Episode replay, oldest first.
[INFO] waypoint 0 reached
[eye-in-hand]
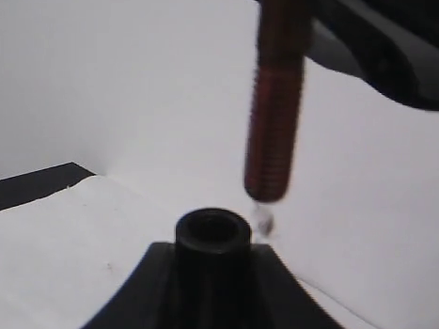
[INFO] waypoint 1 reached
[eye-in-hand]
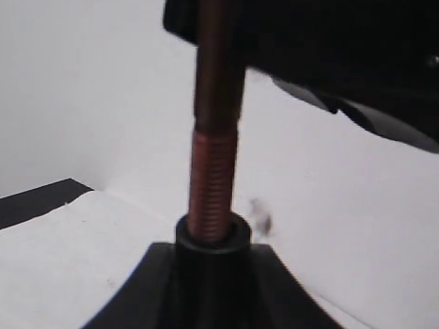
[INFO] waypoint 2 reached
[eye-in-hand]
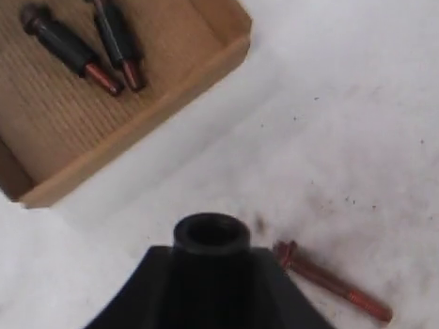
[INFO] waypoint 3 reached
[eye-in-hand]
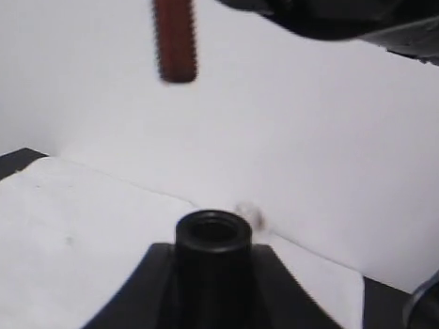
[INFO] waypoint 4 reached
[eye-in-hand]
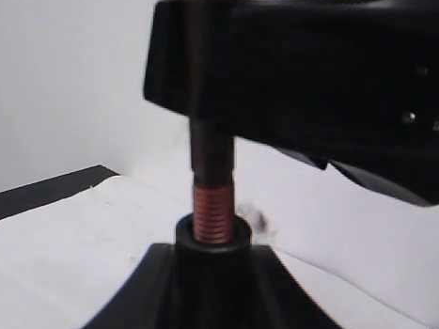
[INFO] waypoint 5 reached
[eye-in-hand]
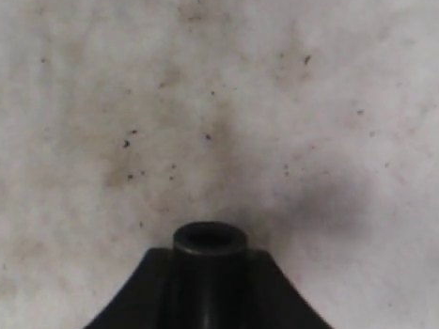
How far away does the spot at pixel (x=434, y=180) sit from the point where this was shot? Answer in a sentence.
The camera is separated from the spot at pixel (x=434, y=180) by 4.7 inches.
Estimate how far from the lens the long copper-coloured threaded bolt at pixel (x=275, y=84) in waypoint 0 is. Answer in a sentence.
The long copper-coloured threaded bolt at pixel (x=275, y=84) in waypoint 0 lies at roughly 3.3 inches from the camera.
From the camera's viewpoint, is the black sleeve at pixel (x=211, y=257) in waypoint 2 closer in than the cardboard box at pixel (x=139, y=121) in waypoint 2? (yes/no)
Yes.
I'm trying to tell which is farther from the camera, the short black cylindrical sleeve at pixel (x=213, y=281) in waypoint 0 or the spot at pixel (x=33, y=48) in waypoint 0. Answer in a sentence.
Between the spot at pixel (x=33, y=48) in waypoint 0 and the short black cylindrical sleeve at pixel (x=213, y=281) in waypoint 0, the one that lies farther from the camera is the spot at pixel (x=33, y=48) in waypoint 0.
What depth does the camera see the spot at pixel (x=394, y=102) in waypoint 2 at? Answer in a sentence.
The camera is separated from the spot at pixel (x=394, y=102) in waypoint 2 by 11.5 inches.
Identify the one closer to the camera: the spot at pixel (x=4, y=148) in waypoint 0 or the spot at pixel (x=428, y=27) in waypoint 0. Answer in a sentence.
Looking at the spot at pixel (x=4, y=148) in waypoint 0 and the spot at pixel (x=428, y=27) in waypoint 0, what sits nearer the lens is the spot at pixel (x=428, y=27) in waypoint 0.
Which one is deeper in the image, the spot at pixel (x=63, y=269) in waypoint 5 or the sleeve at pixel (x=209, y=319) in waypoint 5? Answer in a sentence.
Comparing the sleeve at pixel (x=209, y=319) in waypoint 5 with the spot at pixel (x=63, y=269) in waypoint 5, the object at greater depth is the spot at pixel (x=63, y=269) in waypoint 5.
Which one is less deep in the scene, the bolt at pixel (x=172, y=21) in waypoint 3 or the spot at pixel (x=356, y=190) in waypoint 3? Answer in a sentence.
In the comparison between the bolt at pixel (x=172, y=21) in waypoint 3 and the spot at pixel (x=356, y=190) in waypoint 3, the closer to the camera is the bolt at pixel (x=172, y=21) in waypoint 3.
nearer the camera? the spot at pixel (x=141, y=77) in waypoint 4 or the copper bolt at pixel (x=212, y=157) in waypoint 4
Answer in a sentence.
When the spot at pixel (x=141, y=77) in waypoint 4 and the copper bolt at pixel (x=212, y=157) in waypoint 4 are compared by distance to the camera, the closer is the copper bolt at pixel (x=212, y=157) in waypoint 4.
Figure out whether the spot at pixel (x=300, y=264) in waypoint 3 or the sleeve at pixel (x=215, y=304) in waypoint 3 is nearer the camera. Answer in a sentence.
Between the sleeve at pixel (x=215, y=304) in waypoint 3 and the spot at pixel (x=300, y=264) in waypoint 3, the one that comes first in depth is the sleeve at pixel (x=215, y=304) in waypoint 3.
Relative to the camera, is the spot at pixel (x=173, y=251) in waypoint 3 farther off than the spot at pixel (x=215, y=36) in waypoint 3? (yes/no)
No.
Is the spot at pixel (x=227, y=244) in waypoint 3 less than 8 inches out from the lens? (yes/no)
Yes.
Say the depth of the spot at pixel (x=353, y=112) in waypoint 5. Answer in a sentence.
By my estimate, the spot at pixel (x=353, y=112) in waypoint 5 is 4.5 inches from the camera.
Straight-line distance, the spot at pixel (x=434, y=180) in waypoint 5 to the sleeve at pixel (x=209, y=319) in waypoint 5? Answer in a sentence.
In the real scene, the spot at pixel (x=434, y=180) in waypoint 5 and the sleeve at pixel (x=209, y=319) in waypoint 5 are separated by 2.6 inches, point to point.
